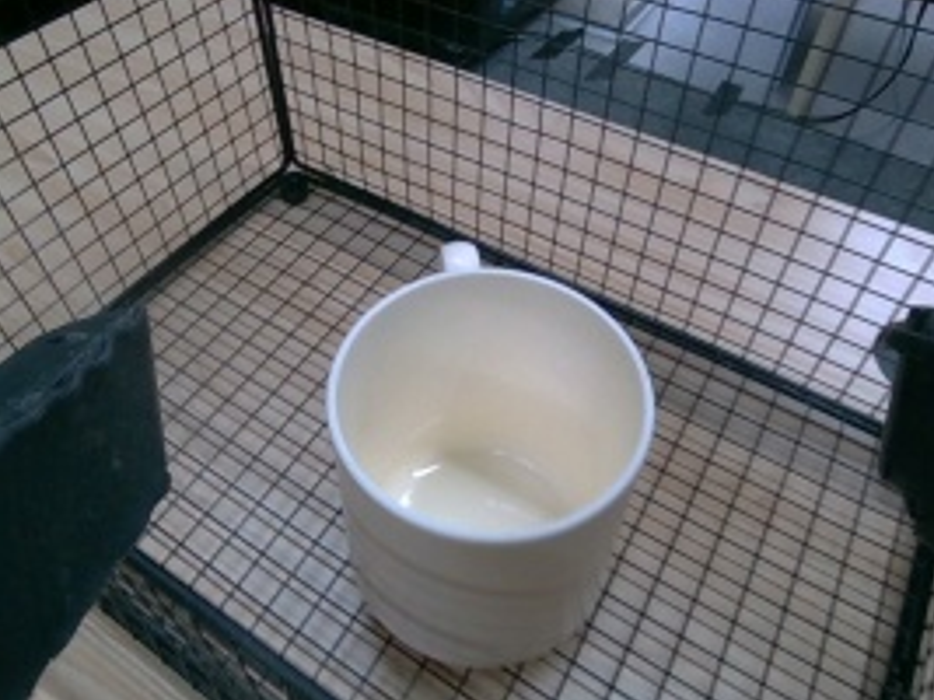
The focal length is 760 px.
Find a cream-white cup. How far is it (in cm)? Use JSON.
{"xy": [491, 393], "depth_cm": 25.6}
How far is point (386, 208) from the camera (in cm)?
37.5
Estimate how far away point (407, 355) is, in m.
0.232
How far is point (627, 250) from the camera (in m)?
0.357
